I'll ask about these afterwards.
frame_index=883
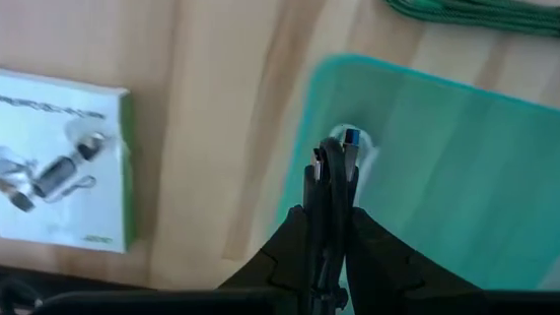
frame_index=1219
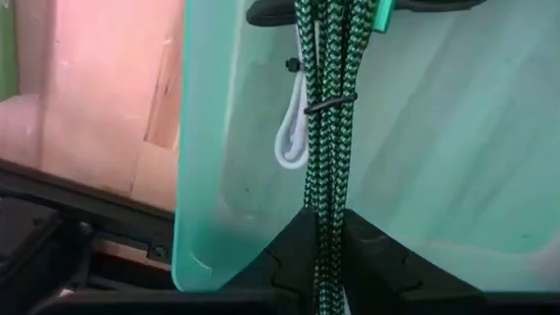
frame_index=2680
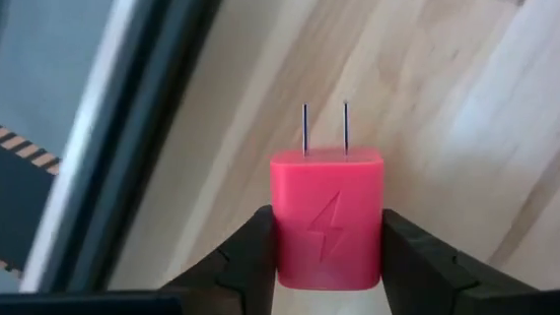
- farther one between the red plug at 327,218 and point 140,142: Point 140,142.
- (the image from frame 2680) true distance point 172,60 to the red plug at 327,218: 8cm.
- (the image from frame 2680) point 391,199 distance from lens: 12cm.
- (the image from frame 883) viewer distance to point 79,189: 22cm.
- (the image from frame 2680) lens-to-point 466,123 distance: 11cm.
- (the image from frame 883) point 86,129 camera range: 20cm.
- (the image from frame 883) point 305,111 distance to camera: 21cm.
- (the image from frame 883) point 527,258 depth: 26cm.
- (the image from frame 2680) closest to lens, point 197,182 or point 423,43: Point 423,43.
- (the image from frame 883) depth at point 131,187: 23cm.
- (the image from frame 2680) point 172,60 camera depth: 12cm.
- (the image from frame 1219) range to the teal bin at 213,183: 21cm.
